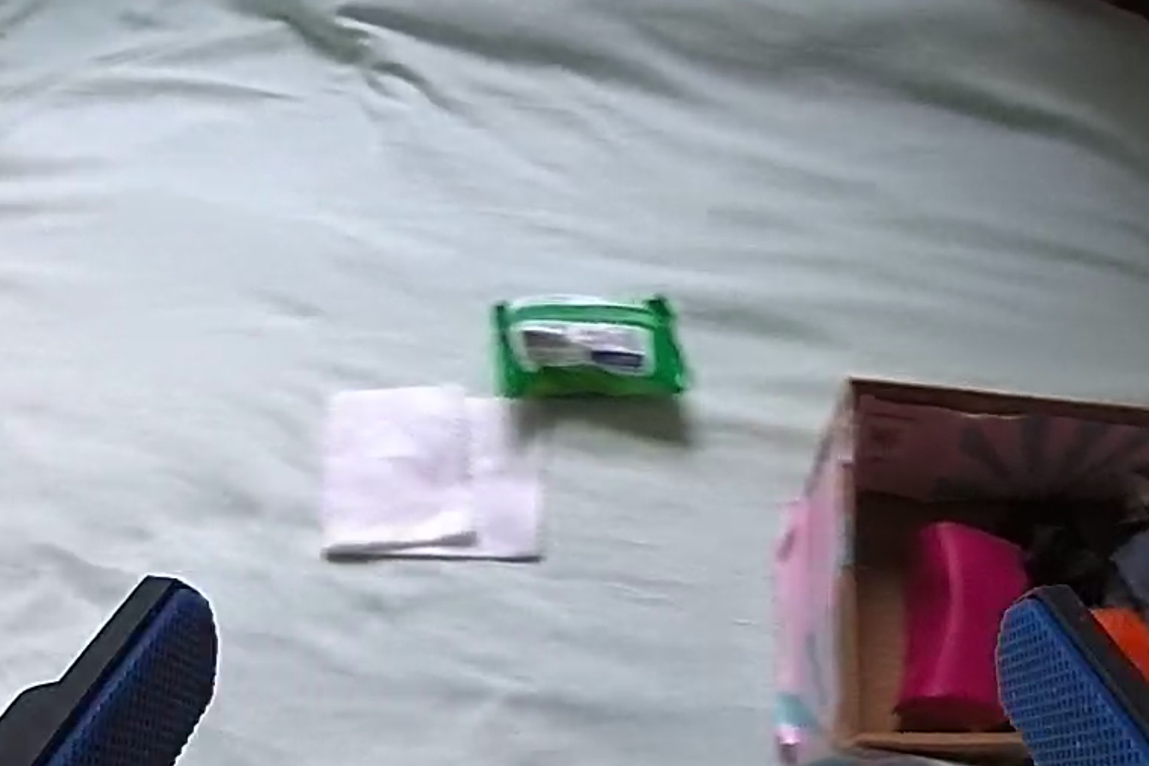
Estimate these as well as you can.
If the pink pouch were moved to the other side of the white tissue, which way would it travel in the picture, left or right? left
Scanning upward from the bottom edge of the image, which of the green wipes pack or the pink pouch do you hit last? the green wipes pack
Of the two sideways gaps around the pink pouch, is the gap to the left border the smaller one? no
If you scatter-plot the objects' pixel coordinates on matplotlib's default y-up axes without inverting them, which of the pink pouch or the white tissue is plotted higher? the pink pouch
